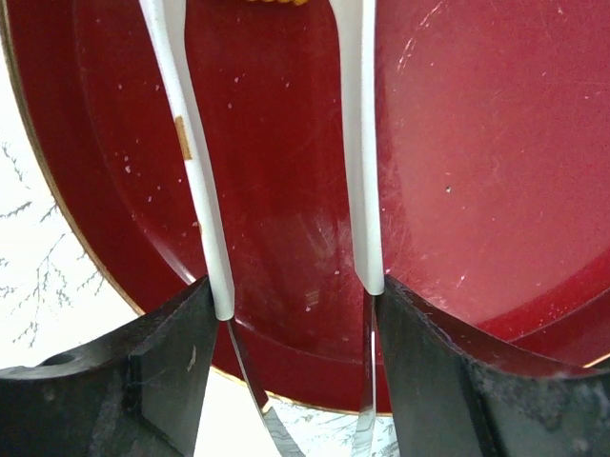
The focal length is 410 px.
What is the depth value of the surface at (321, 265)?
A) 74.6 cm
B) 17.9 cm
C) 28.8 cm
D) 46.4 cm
B
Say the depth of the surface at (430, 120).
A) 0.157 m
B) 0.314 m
A
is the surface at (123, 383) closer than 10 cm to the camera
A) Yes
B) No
A
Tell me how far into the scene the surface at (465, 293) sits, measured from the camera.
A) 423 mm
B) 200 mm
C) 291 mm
B
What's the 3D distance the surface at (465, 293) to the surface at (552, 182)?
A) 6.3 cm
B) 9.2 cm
A
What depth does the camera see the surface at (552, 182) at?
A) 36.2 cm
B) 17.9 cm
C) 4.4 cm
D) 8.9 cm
B
